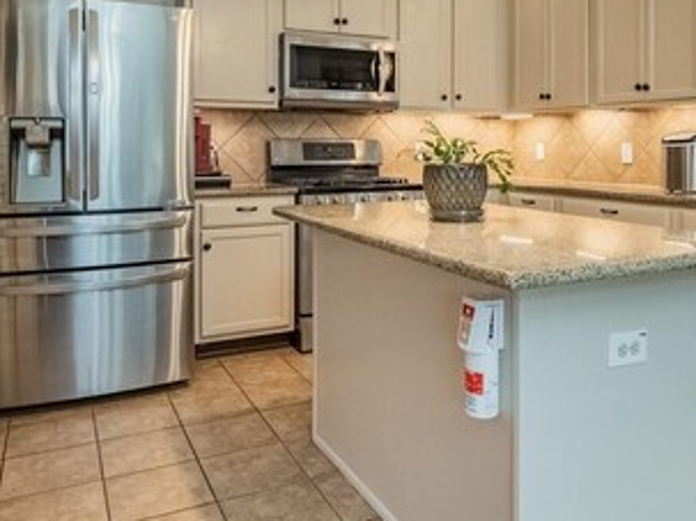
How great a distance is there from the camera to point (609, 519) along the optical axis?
5.33 feet

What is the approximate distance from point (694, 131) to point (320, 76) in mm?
2184

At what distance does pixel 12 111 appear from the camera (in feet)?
9.47

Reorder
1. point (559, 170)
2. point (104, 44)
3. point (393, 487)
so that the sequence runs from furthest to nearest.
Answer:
point (559, 170)
point (104, 44)
point (393, 487)

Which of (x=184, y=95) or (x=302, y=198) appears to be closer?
(x=184, y=95)

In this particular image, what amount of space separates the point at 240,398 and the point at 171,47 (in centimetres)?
168

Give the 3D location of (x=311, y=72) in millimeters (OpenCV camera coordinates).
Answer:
(-217, -1144, 3840)

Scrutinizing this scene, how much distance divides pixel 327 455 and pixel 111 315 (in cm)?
125

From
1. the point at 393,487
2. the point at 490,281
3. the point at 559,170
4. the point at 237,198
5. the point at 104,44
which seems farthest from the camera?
the point at 559,170

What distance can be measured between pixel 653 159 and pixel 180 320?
284 cm

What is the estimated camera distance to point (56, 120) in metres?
2.94

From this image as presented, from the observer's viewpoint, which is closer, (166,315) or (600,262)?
(600,262)

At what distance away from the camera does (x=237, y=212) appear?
3.57m

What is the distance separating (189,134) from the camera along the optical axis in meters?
3.22

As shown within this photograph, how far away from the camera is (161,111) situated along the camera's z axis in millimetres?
3104

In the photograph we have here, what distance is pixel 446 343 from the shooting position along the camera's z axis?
1721 millimetres

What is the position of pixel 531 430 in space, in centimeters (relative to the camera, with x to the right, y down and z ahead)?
(41, 36, 148)

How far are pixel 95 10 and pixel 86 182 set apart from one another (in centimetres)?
78

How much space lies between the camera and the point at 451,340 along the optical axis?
1702 millimetres

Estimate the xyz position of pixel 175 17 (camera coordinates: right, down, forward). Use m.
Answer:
(-0.82, -1.18, 3.07)

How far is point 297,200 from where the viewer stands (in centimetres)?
377

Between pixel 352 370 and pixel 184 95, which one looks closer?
pixel 352 370

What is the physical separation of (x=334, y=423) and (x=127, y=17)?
6.61ft
